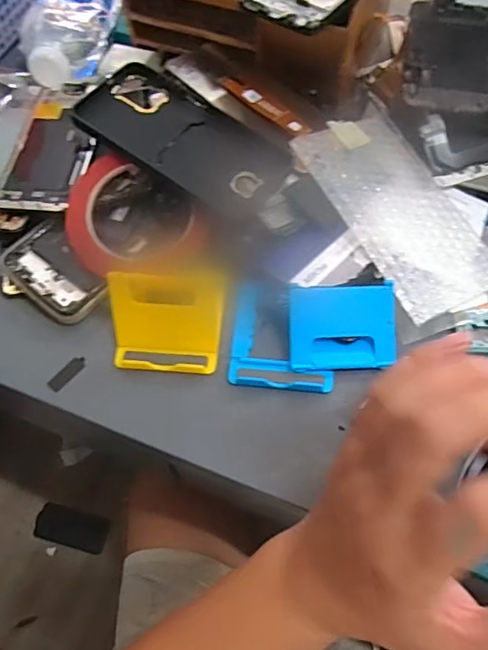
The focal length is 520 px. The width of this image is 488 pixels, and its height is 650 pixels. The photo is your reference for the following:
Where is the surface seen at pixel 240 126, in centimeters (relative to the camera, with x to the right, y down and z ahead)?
(-0.3, -15.7, 41.2)

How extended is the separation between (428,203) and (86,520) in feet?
2.895

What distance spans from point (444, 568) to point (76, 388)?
25.2cm

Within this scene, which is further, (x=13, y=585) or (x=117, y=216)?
(x=13, y=585)

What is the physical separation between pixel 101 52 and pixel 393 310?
361mm

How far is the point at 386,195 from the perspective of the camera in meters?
0.389

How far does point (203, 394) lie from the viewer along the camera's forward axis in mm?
354

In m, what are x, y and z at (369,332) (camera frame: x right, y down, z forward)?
(0.086, 0.005, 0.357)

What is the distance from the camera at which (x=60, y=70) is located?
446 mm

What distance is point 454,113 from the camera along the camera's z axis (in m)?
0.412

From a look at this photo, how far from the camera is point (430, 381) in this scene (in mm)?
203

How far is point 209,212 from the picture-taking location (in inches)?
15.20

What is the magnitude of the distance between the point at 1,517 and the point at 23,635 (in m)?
0.211

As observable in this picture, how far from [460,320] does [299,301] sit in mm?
119

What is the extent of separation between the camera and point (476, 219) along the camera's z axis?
1.325ft

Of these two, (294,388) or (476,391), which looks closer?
(476,391)

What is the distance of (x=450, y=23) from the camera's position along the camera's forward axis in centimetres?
46.3

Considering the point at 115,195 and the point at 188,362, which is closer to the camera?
the point at 188,362

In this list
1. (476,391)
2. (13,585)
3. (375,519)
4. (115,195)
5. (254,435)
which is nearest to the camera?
(476,391)

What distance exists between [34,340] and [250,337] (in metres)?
0.156

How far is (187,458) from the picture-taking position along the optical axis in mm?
333

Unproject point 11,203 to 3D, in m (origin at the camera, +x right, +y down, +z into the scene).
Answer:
(-0.179, -0.093, 0.403)

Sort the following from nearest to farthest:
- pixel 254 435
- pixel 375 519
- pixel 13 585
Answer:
1. pixel 375 519
2. pixel 254 435
3. pixel 13 585
